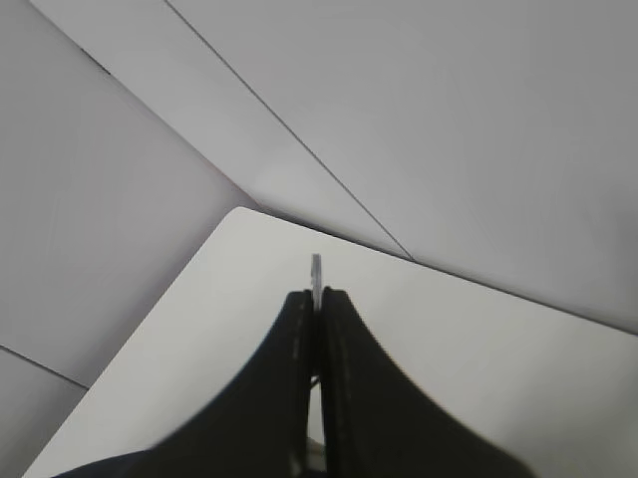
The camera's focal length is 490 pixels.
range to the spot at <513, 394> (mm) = 278
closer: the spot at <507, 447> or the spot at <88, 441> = spot at <507, 447>
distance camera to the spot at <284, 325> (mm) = 97
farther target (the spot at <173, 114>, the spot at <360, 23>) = spot at <173, 114>
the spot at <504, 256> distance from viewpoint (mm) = 283
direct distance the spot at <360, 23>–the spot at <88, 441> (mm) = 618
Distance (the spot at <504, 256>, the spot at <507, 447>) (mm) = 103
